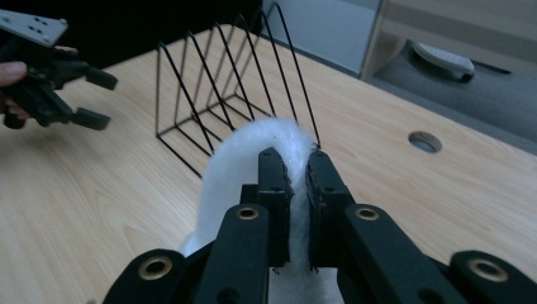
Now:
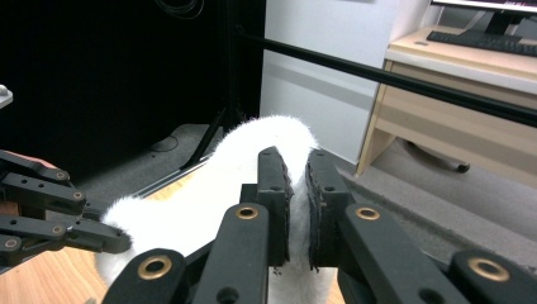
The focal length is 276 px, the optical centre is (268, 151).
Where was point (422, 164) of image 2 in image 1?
[425, 75]
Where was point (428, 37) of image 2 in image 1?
out of view
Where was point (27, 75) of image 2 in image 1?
out of view
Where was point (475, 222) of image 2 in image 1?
[472, 124]
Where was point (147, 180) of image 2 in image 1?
hidden
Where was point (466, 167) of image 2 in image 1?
[470, 76]
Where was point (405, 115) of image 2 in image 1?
[413, 12]
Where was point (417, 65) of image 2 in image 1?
out of view
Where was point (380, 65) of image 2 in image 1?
out of view
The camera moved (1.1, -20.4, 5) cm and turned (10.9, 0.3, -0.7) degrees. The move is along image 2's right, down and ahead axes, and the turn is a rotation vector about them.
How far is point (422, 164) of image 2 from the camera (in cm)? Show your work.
Match in image 1: (425, 75)
Lens distortion: small
With the camera's turn undone = (425, 75) rotated by (-10.9, -0.3, 0.7) degrees = (419, 131)
Parallax in y = 131 - 164 = -33 px
Pixels from centre = 131 - 151 = -20 px
Depth = (focal length * move down - pixels from centre * move ahead) / parallax = (276 * (-20.4) - (-20) * 5) / (-33) = (-5630.4 - (-100)) / (-33) = -5530.4 / (-33) = 167.6 cm
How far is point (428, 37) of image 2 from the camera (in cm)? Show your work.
Match in image 1: out of view, so can't triangulate
Estimated depth: about 119.0 cm
